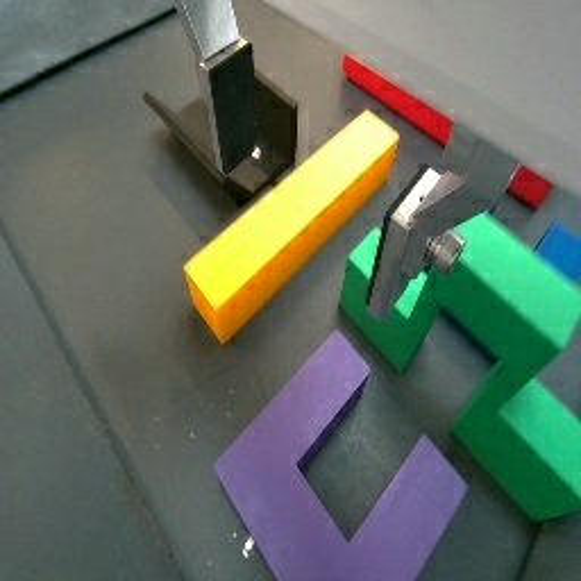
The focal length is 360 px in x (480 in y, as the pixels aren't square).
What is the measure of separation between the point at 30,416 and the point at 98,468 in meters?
0.046

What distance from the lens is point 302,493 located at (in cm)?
18.9

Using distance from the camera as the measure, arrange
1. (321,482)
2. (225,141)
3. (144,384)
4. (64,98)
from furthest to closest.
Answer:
1. (64,98)
2. (144,384)
3. (321,482)
4. (225,141)

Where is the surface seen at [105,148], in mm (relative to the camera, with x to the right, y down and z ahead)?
(-178, -106, 351)

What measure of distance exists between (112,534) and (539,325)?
0.224m

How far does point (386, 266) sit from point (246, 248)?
143 mm

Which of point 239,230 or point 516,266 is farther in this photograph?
point 239,230

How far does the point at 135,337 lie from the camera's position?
261 millimetres

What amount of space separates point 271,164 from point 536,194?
239 mm

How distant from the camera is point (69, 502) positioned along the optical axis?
18.6cm

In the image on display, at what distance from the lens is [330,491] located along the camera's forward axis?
218mm

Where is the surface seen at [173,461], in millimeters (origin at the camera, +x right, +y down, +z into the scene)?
(-70, 82, 224)

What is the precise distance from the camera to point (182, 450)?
22.7cm

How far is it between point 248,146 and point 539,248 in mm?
231

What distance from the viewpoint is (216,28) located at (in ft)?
0.432

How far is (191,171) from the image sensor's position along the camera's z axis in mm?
338

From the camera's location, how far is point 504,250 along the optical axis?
0.564 ft

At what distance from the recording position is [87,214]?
31.3 centimetres

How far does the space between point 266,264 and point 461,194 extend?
0.540 ft

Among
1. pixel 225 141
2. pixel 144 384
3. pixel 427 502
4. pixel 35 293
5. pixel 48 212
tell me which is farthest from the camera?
pixel 48 212

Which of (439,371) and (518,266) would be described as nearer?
(518,266)

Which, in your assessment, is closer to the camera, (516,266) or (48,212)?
(516,266)

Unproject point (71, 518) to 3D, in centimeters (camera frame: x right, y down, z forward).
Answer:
(-11.1, 8.9, 18.3)
